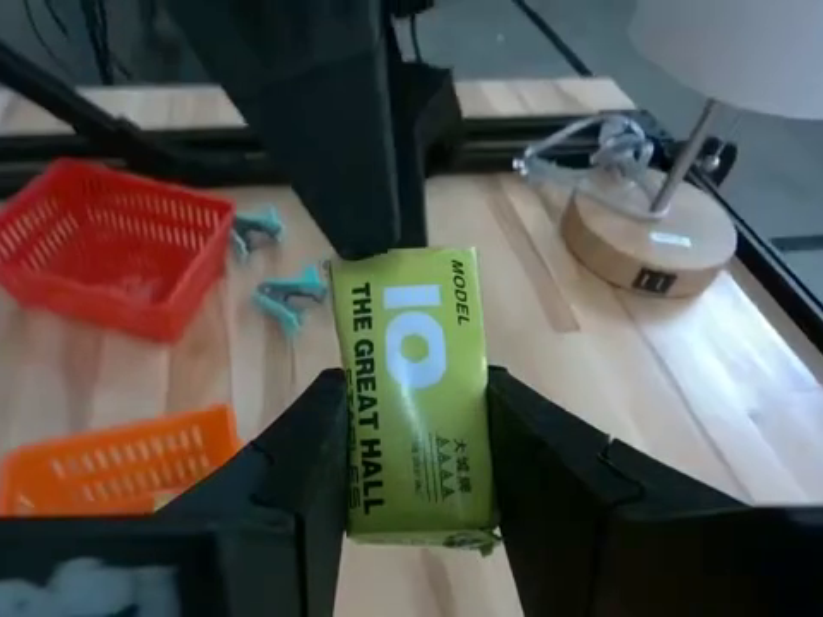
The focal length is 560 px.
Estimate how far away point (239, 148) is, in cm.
53.3
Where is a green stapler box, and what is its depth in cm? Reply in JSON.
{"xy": [408, 386], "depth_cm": 9.9}
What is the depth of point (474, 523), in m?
0.094
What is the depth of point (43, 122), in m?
0.553
